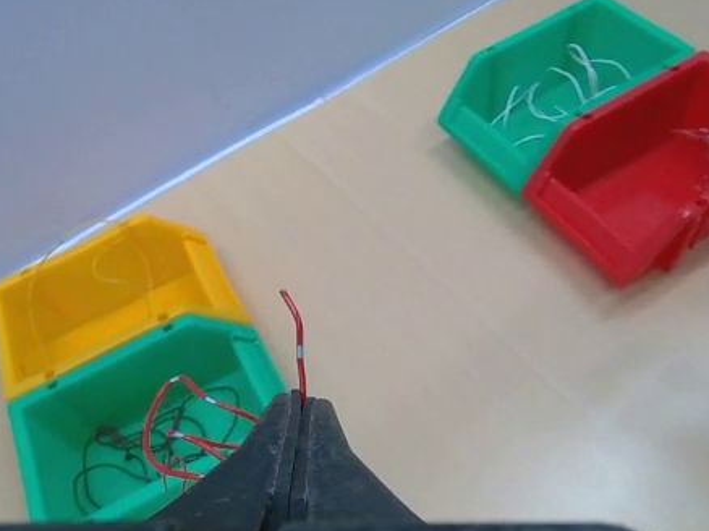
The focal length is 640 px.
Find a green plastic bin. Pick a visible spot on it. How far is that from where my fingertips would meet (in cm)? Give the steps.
Where the fingertips would meet: pixel (303, 408), depth: about 14.9 cm
Green plastic bin: pixel (612, 34), depth: about 56.7 cm
Forward = object depth - fingertip depth = 56.7 - 14.9 = 41.8 cm
Right of the fingertips: about 26.3 cm
Down from the fingertips: about -29.1 cm
Straight-line distance = sqrt(forward^2 + right^2 + down^2) = sqrt(41.8^2 + 26.3^2 + (-29.1)^2) = 57.3 cm
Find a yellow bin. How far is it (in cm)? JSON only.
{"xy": [146, 272], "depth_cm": 54.9}
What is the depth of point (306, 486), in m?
0.09
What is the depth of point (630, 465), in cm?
42.0
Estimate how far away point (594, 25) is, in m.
0.57
